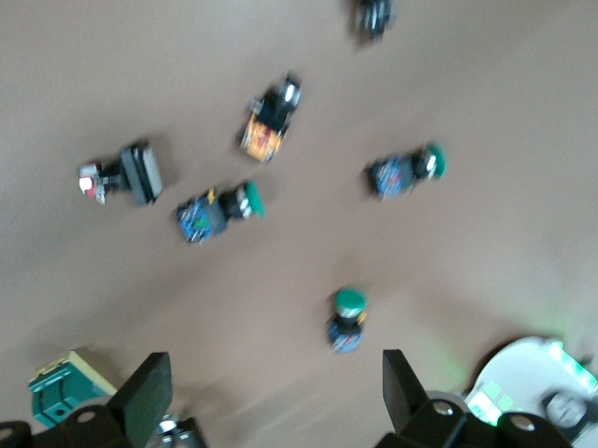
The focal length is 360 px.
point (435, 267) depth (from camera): 47.7 cm.
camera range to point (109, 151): 31.2 cm.
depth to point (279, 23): 31.1 cm.
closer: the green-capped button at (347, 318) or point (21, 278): Point (21, 278).
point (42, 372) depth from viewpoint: 36.3 cm.
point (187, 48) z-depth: 29.9 cm.
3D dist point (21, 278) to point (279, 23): 32.9 cm.
